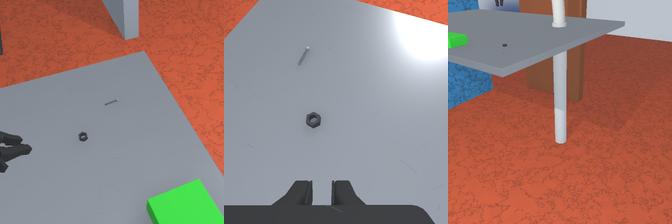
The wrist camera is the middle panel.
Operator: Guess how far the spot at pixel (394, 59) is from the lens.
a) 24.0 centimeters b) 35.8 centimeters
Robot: b) 35.8 centimeters
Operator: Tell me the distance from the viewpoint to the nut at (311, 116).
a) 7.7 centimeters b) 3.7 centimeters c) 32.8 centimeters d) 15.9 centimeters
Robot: c) 32.8 centimeters
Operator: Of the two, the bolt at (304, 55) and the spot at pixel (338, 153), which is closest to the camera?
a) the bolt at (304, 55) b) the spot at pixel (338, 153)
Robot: b) the spot at pixel (338, 153)
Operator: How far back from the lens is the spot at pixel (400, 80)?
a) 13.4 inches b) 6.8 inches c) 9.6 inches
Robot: a) 13.4 inches
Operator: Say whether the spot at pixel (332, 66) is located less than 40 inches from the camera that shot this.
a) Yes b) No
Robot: a) Yes
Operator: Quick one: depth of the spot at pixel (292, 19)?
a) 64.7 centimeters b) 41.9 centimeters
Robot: b) 41.9 centimeters
